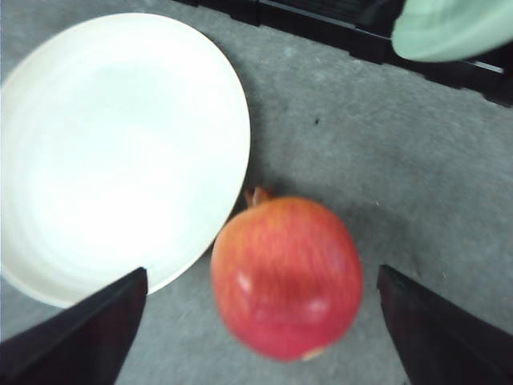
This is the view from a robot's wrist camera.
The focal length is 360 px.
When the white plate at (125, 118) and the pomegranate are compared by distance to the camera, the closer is the pomegranate.
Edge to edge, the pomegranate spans 7 centimeters.
